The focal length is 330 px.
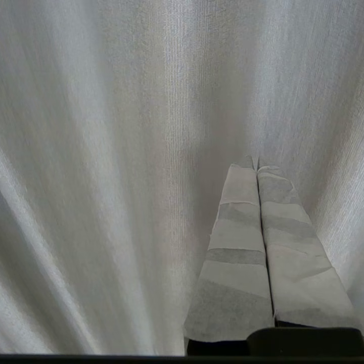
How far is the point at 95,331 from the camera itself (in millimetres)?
992

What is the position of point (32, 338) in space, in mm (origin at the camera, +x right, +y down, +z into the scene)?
(-425, 452, 1004)

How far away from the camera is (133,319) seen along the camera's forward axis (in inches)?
36.78

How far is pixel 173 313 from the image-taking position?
2.935 ft

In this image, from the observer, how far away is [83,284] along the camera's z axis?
0.851 meters

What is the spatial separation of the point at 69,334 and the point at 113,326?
0.467 feet

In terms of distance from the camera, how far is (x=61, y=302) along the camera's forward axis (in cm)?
90.8

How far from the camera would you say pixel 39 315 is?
3.074 ft

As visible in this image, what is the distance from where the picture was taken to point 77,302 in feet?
2.972

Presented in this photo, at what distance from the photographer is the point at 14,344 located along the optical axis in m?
1.027

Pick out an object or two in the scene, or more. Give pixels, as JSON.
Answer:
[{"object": "curtains", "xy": [54, 151]}]

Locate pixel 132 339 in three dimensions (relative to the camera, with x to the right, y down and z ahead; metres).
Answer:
(-0.143, 0.468, 0.998)
